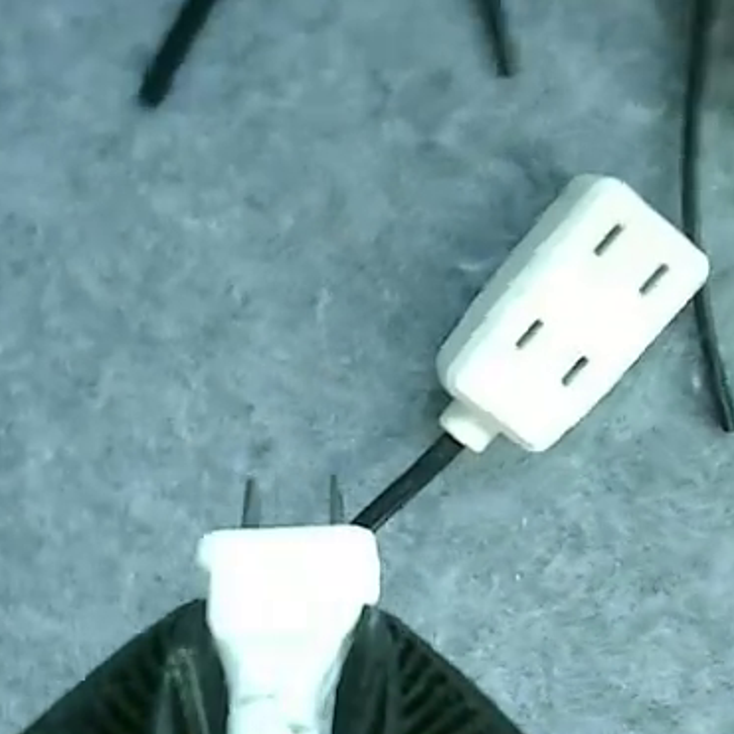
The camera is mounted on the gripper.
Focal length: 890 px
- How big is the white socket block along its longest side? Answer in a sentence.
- The span of the white socket block along its longest direction is 5.5 centimeters.
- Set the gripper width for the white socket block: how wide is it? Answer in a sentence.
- The breadth of the white socket block is about 3.1 centimeters.
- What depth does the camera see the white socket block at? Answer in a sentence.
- The picture puts the white socket block at a depth of 16.5 centimeters.
